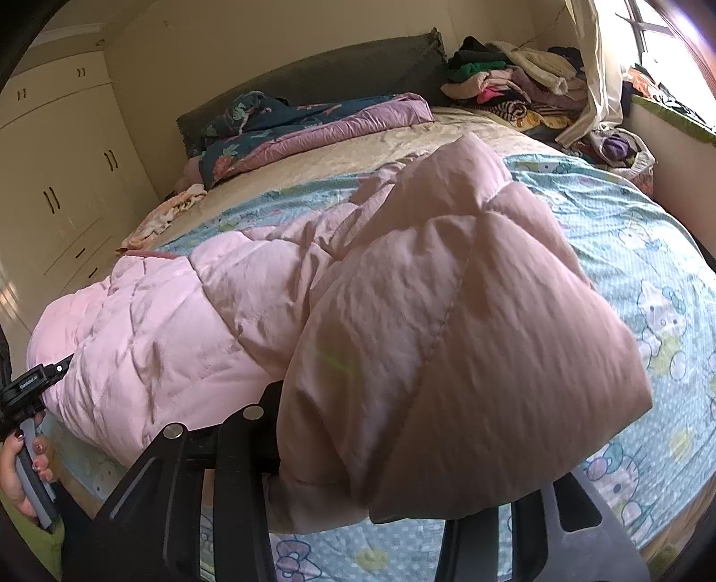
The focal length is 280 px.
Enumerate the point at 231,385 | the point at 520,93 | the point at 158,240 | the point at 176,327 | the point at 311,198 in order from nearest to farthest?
the point at 231,385
the point at 176,327
the point at 311,198
the point at 158,240
the point at 520,93

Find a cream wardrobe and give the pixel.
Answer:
(58, 157)

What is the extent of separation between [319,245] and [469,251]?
135 millimetres

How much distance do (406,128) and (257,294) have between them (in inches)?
44.84

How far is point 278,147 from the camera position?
1113 millimetres

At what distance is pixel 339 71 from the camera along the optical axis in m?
1.451

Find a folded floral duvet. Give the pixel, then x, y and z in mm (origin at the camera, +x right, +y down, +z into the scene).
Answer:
(313, 126), at (-201, -800, 1123)

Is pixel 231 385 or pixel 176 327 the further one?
pixel 176 327

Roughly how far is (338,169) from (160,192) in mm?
2586

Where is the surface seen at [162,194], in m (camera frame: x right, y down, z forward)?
(-2.025, -1.041, 2.213)

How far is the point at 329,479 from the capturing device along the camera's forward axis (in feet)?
0.205

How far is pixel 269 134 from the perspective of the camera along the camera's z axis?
3.794 ft

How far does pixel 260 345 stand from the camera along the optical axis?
136 mm

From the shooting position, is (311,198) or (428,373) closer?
(428,373)

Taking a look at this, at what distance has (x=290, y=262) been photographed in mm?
176

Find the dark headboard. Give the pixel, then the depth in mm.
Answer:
[336, 76], 1472 mm

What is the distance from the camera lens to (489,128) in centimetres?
73.7

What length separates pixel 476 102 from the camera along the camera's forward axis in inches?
47.19

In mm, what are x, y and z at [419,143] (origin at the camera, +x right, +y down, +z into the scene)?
(198, -466, 748)

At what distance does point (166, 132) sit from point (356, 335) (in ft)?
9.515
